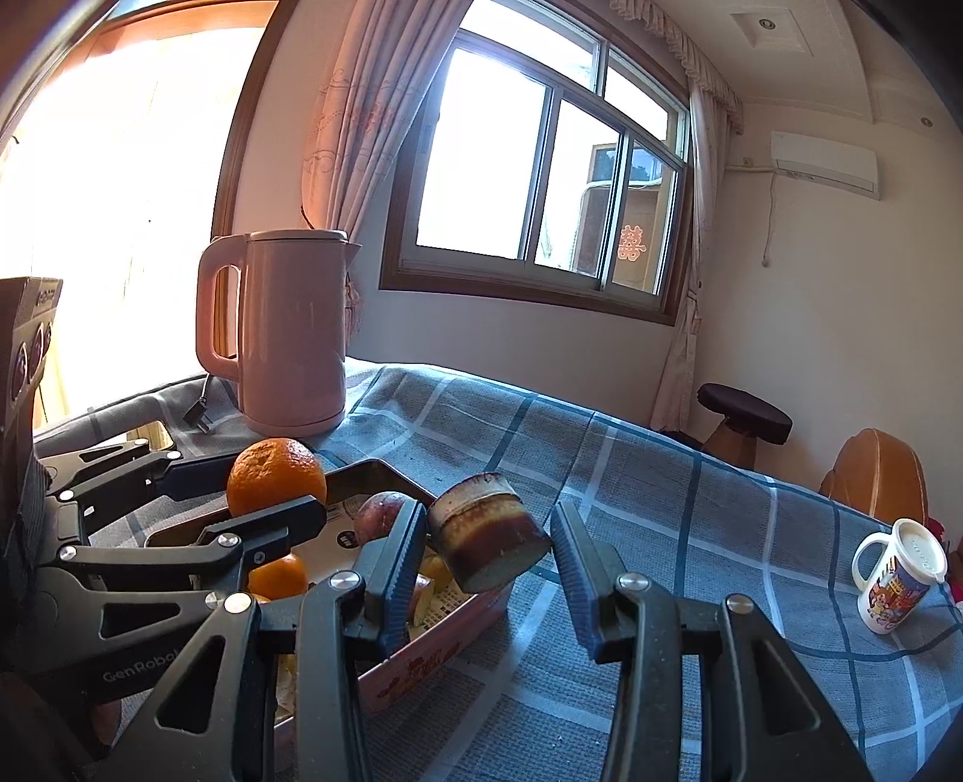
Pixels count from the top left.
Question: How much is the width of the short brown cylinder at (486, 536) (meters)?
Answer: 0.030 meters.

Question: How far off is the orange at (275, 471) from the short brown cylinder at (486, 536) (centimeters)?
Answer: 8.8 centimeters.

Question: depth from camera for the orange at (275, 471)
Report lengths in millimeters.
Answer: 129 millimeters.

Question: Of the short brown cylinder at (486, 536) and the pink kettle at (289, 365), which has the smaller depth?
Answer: The short brown cylinder.

